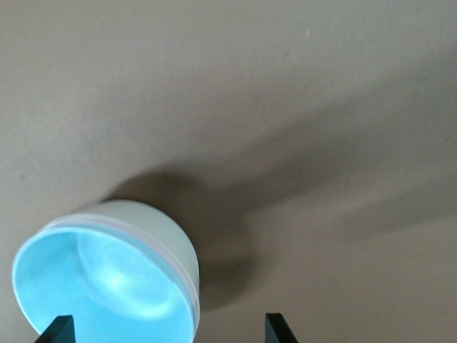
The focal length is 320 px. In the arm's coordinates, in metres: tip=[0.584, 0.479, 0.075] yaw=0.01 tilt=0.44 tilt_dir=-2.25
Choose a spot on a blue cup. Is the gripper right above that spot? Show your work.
Blue cup: at (173, 255)
Where the gripper would land: (183, 289)
Offset right in the image ~ -0.008 m
Offset up in the image ~ 0.018 m
Image right, in the arm's axes = (cos(yaw), sin(yaw)) = (cos(0.01), sin(0.01)) = (1.000, 0.010)
Image up, in the arm's axes = (-sin(yaw), cos(yaw)) = (-0.010, 1.000)
Move = offset right * image right + offset up * image up = -0.008 * (1.000, 0.010) + 0.018 * (-0.010, 1.000) = (-0.008, 0.018) m
New position = tip + move = (0.584, 0.479) + (-0.008, 0.018) = (0.576, 0.497) m
Distance to move = sqrt((-0.008)**2 + 0.018**2) = 0.01970 m
Lined up (within 0.02 m)? 0.01970 < 0.02, so yes
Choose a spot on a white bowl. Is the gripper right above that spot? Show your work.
White bowl: at (144, 224)
Where the gripper would land: (183, 289)
Offset right in the image ~ -0.027 m
Offset up in the image ~ 0.032 m
Image right, in the arm's axes = (cos(yaw), sin(yaw)) = (cos(0.01), sin(0.01)) = (1.000, 0.010)
Image up, in the arm's axes = (-sin(yaw), cos(yaw)) = (-0.010, 1.000)
Move = offset right * image right + offset up * image up = -0.027 * (1.000, 0.010) + 0.032 * (-0.010, 1.000) = (-0.027, 0.032) m
New position = tip + move = (0.584, 0.479) + (-0.027, 0.032) = (0.557, 0.511) m
Distance to move = sqrt((-0.027)**2 + 0.032**2) = 0.042 m
Lined up (within 0.02 m)? 0.042 >= 0.02, so no
